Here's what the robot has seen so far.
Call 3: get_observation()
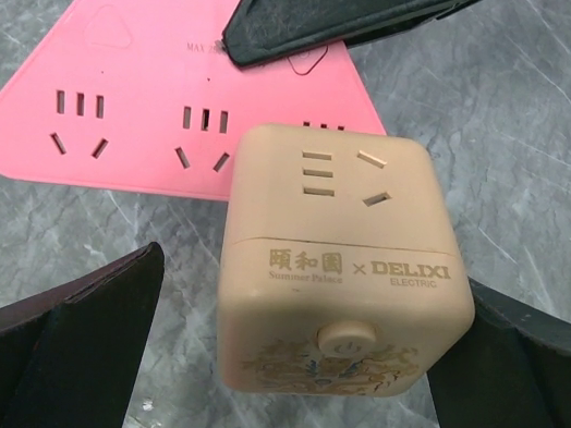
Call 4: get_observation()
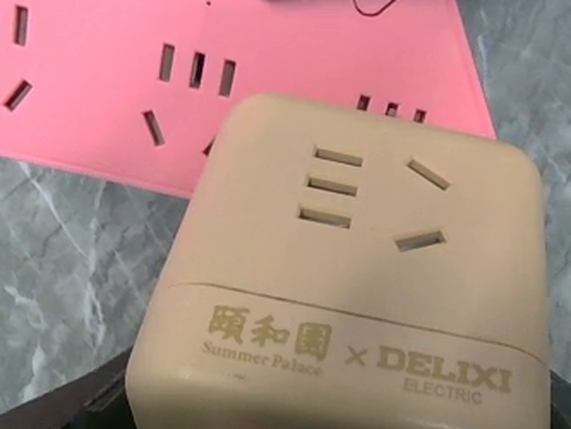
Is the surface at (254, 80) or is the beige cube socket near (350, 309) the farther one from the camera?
The surface at (254, 80).
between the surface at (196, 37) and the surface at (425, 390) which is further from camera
The surface at (196, 37).
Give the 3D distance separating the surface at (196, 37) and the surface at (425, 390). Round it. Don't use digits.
Three inches.
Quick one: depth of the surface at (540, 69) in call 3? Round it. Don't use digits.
Thirteen inches.
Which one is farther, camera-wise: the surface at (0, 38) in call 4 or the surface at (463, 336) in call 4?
The surface at (0, 38) in call 4.
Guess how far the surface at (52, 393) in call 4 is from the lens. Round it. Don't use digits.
Four inches.
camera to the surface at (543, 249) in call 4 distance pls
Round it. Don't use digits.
Four inches.
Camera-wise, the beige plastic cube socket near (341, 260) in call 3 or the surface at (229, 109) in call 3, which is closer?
The beige plastic cube socket near (341, 260) in call 3.
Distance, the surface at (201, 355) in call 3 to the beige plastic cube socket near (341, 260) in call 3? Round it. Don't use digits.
Six inches.
